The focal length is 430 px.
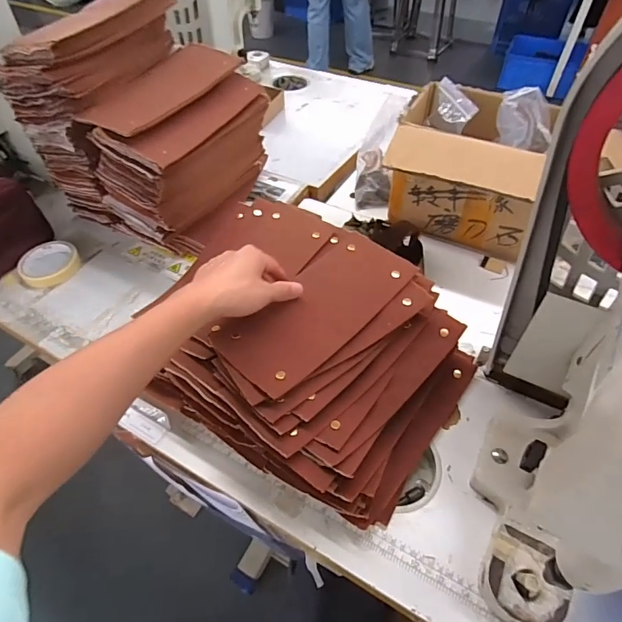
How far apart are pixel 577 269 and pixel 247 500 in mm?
432

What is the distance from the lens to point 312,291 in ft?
1.792

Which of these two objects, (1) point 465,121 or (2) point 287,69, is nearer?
(1) point 465,121

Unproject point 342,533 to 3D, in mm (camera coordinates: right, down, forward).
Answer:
(33, 235, 450)

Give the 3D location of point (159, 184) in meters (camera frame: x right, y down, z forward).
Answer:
(-0.206, -0.171, 0.578)

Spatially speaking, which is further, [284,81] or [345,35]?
[345,35]

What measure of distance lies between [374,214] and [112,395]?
0.543 metres

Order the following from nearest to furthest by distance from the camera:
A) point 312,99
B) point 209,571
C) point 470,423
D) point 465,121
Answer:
point 470,423
point 465,121
point 209,571
point 312,99

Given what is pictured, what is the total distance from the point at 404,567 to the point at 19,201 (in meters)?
0.733

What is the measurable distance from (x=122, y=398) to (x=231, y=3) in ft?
3.331

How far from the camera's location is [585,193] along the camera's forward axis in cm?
35.1

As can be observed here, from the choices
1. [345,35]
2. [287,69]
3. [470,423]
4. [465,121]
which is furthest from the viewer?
[345,35]

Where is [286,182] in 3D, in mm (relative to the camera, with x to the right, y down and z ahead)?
(-47, -244, 806)

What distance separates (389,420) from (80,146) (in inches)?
22.25

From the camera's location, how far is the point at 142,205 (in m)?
0.604

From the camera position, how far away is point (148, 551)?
0.804 metres

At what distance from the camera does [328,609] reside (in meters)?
0.551

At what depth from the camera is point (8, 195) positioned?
0.648 metres

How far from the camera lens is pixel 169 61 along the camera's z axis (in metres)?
0.691

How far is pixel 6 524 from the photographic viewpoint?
10.84 inches

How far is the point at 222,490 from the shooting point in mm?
479

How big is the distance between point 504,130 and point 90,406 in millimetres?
619

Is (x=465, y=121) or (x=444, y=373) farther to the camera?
(x=465, y=121)
